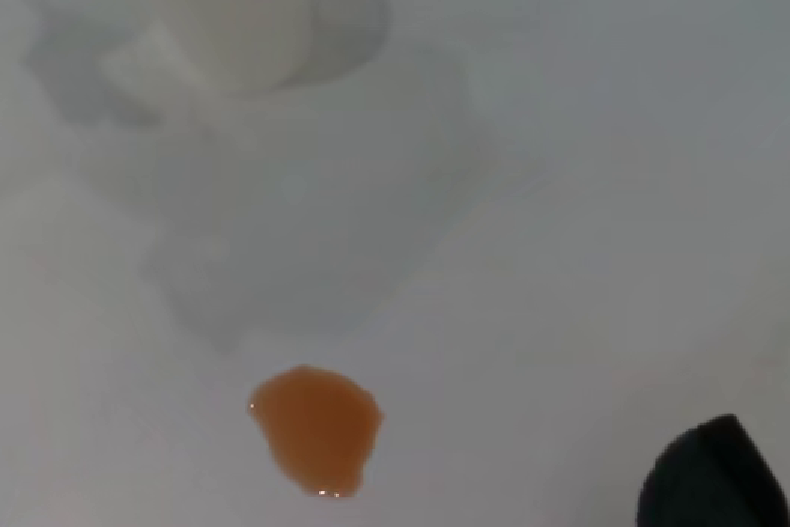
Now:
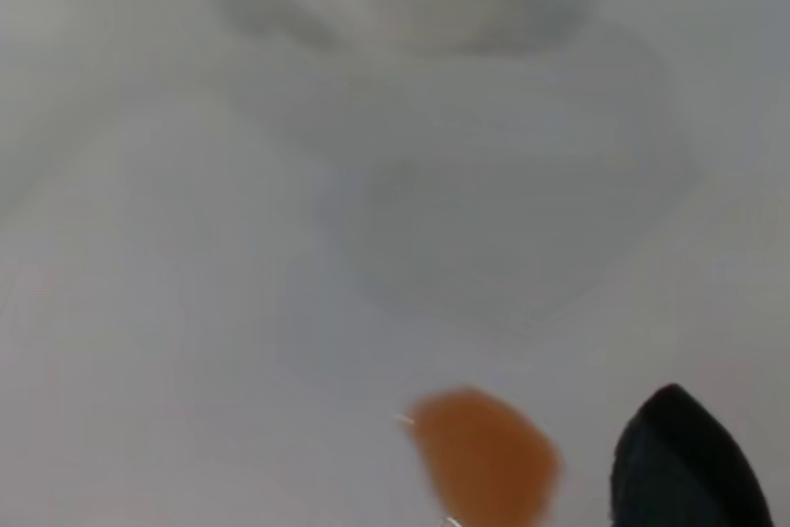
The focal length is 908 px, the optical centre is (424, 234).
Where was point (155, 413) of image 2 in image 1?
[33, 439]
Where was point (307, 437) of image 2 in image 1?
[165, 434]
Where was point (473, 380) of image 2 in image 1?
[303, 359]
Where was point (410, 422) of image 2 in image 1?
[253, 406]
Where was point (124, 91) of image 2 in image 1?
out of view
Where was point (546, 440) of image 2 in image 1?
[369, 396]
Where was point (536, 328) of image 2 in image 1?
[354, 306]
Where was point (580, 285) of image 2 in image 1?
[389, 263]
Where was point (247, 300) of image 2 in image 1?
[104, 331]
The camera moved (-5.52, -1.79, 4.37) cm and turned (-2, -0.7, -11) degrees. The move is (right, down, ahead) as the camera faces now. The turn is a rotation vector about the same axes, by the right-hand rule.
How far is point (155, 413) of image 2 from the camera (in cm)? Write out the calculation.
Same point in image 1: (33, 439)
Lens distortion: small
Without the rotation = (33, 439) rotated by (2, 0.7, 11) degrees = (20, 329)
Shift in x = 20 - 155 = -135 px
Pixels from centre = 20 - 424 = -404 px
Depth = (focal length × move right - pixels from centre × move ahead) / shift = (908 × (-5.52) - (-404) × 4.37) / (-135) = (-5012.16 - (-1765.48)) / (-135) = -3246.68 / (-135) = 24.0 cm
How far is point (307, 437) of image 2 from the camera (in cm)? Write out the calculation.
Same point in image 1: (165, 434)
Lens distortion: small
Without the rotation = (165, 434) rotated by (2, 0.7, 11) degrees = (148, 349)
Shift in x = 148 - 307 = -159 px
Pixels from centre = 148 - 424 = -276 px
Depth = (focal length × move right - pixels from centre × move ahead) / shift = (908 × (-5.52) - (-276) × 4.37) / (-159) = (-5012.16 - (-1206.12)) / (-159) = -3806.04 / (-159) = 23.9 cm
